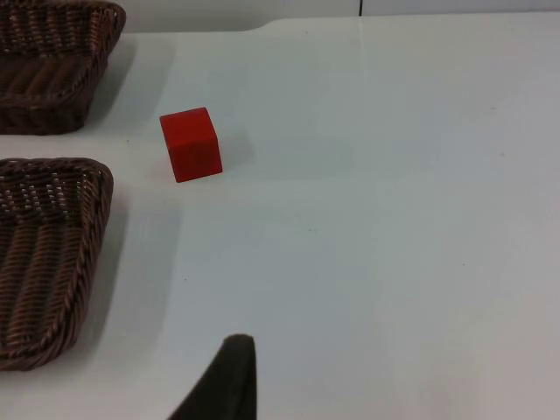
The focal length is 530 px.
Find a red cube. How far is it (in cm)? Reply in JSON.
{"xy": [190, 144], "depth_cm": 51.1}
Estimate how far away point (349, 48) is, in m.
0.69
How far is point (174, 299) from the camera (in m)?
0.45
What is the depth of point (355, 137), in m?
0.58
